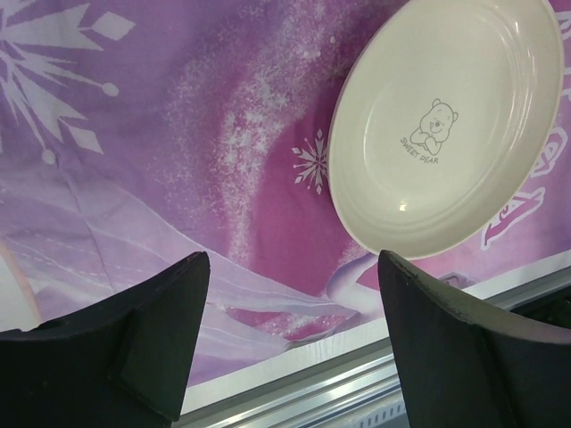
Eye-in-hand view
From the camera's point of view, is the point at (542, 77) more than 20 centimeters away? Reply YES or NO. YES
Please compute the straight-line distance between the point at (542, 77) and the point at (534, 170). 10.7 centimeters
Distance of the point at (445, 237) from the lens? 29.7 centimeters
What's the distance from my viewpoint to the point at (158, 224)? 21.8 centimeters
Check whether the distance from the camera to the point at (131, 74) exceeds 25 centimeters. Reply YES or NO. NO
